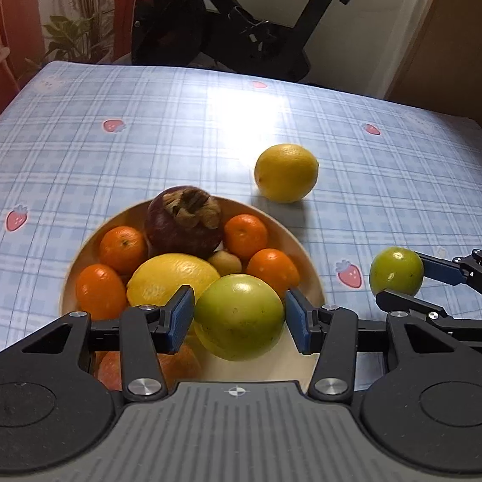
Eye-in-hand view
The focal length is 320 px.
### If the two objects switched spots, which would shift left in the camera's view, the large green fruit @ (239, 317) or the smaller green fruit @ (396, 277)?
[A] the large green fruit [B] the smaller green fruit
B

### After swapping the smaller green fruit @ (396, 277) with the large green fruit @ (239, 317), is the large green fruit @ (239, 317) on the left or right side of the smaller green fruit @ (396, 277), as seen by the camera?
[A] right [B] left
A

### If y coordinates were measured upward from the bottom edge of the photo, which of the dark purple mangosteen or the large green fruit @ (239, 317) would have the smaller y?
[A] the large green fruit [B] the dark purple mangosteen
A

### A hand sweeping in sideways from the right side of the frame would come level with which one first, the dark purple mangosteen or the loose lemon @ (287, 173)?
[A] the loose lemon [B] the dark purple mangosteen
A

